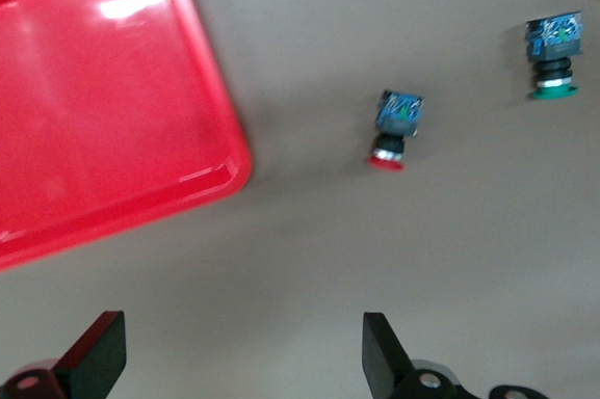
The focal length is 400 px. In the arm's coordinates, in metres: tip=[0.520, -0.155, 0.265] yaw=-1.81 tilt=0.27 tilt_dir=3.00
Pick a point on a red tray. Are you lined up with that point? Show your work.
Red tray: pixel (85, 122)
Going straight down, the gripper lands at: (253, 137)
Gap right in the picture ≈ -0.169 m
Gap up in the picture ≈ 0.023 m
Picture right, in the arm's axes = (cos(yaw), sin(yaw)) = (cos(-1.81), sin(-1.81)) = (-0.237, -0.972)
Picture up, in the arm's axes = (-sin(yaw), cos(yaw)) = (0.972, -0.237)
Move = gap right * picture right + gap up * picture up = -0.169 * (-0.237, -0.972) + 0.023 * (0.972, -0.237) = (0.062, 0.159) m
Goal = tip + move = (0.520, -0.155) + (0.062, 0.159) = (0.582, 0.004) m
Length of the move = sqrt(0.062^2 + 0.159^2) = 0.171 m
Lined up (within 0.02 m)? 0.171 >= 0.02, so no
